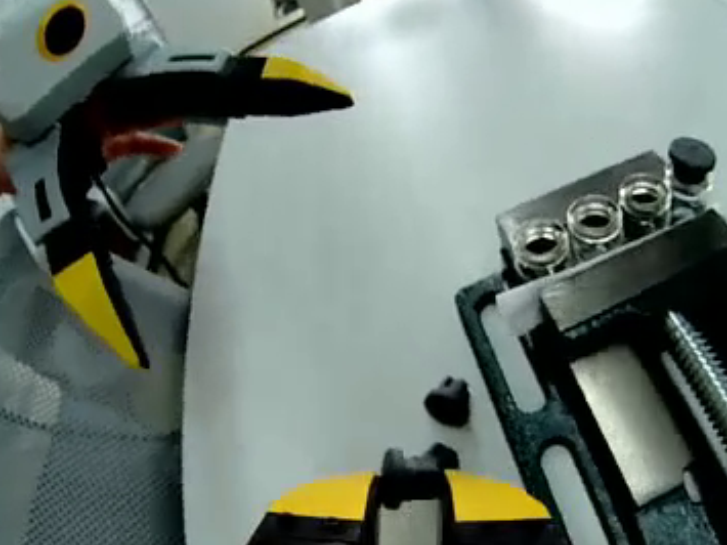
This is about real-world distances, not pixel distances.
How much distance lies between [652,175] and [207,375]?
10.23 inches

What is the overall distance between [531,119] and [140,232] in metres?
1.568

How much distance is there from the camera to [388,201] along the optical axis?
27.9 centimetres

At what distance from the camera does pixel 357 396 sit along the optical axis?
0.200 metres

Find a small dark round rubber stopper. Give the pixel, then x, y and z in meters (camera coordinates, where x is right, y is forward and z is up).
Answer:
(418, 466), at (0.015, 0.116, -0.056)

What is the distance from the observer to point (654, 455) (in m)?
0.105

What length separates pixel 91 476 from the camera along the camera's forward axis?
206 mm

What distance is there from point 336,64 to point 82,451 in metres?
0.486

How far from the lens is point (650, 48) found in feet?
0.892

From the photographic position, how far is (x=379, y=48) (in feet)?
1.554

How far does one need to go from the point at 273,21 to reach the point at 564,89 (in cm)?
437.1

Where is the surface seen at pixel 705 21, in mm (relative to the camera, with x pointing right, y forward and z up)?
(323, 267, 244)

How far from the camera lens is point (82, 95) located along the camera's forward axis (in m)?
0.175

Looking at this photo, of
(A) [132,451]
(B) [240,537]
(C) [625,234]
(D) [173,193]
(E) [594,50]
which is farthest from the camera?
(D) [173,193]

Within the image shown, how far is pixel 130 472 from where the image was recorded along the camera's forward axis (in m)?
0.224

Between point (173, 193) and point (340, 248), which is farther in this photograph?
point (173, 193)

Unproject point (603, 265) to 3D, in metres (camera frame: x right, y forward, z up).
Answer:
(0.082, 0.134, 0.002)

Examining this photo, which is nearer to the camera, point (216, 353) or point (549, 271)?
point (549, 271)
